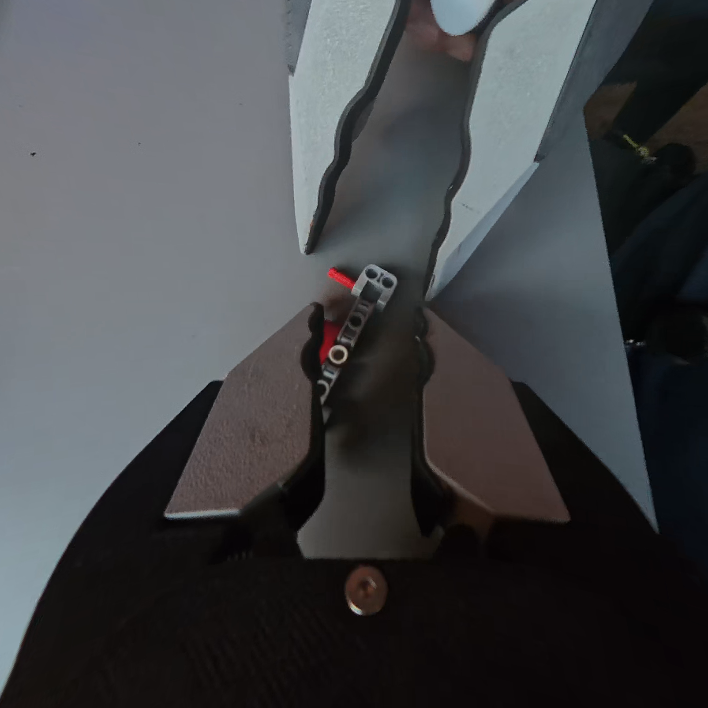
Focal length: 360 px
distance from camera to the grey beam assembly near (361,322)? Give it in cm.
Roughly 15.1 centimeters.

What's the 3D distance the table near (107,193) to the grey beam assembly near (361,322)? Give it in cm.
Approximately 13.0 centimeters.

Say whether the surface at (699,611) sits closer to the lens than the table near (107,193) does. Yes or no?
no

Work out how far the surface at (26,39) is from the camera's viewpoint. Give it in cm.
17.7 centimeters, roughly.

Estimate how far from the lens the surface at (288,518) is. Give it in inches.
The camera is 2.9 inches from the surface at (288,518).

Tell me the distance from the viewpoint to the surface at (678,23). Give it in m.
Somewhere near 0.230 meters.

